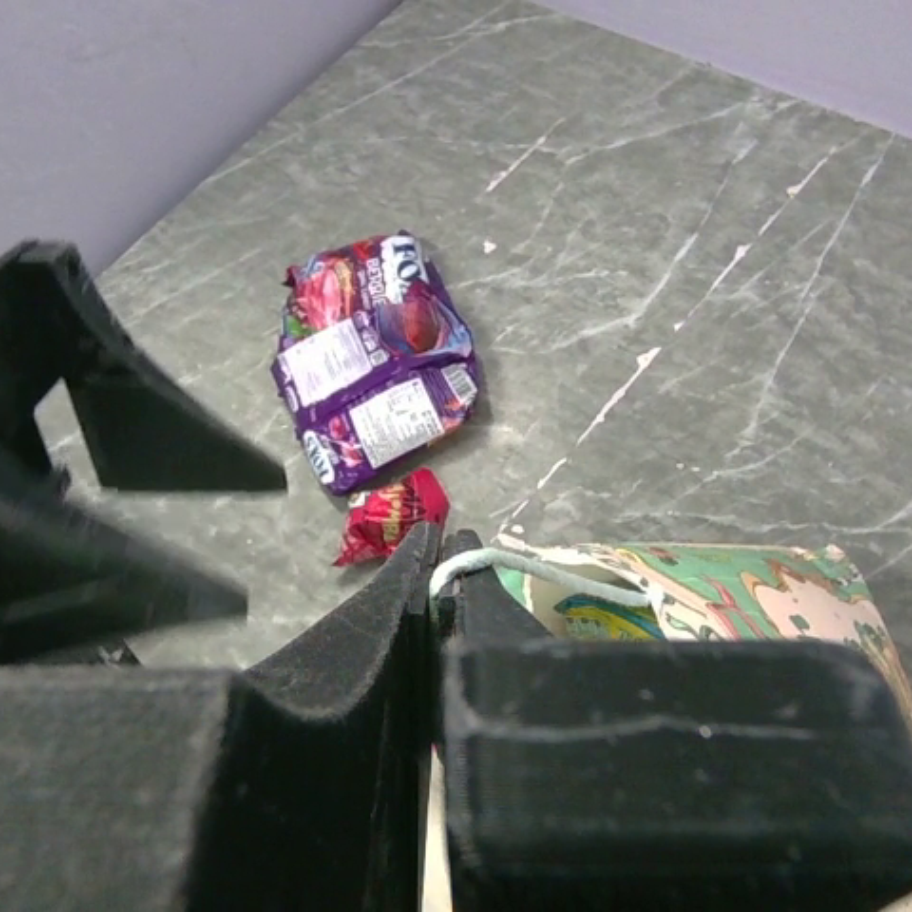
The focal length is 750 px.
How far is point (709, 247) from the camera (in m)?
0.593
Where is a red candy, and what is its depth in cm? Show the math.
Position in the image: (380, 517)
Endpoints: (342, 538), (445, 494)
Size in the image = sqrt((445 - 342)^2 + (538 - 494)^2) = 112 px
Real size: about 8.0 cm
Depth = focal length * real size / size in the image = 750 * 8.0 / 112 = 53.6 cm
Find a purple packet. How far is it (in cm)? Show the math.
Position in the image: (373, 369)
Endpoints: (284, 397), (456, 311)
Size in the image = sqrt((456 - 284)^2 + (397 - 311)^2) = 192 px
Real size: about 15.0 cm
Depth = focal length * real size / size in the image = 750 * 15.0 / 192 = 58.6 cm
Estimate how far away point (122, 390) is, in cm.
28.3
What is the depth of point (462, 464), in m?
0.560
